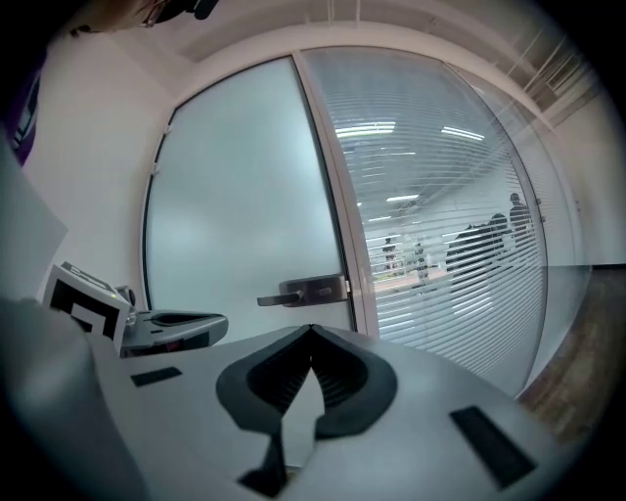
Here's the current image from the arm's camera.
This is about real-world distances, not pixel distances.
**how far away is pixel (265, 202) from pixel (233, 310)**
34.8 cm

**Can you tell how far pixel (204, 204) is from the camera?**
45.0 cm

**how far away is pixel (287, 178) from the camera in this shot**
41.3 cm

